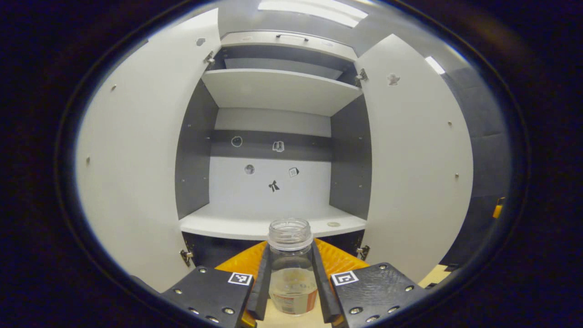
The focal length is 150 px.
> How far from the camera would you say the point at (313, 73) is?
501 mm from the camera.
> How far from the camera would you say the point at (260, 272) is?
74 mm from the camera.
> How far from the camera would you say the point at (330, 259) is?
92 mm from the camera.
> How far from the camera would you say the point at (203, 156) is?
453 mm from the camera.
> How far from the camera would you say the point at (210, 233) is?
260 mm from the camera.
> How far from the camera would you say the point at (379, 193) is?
318 mm from the camera.
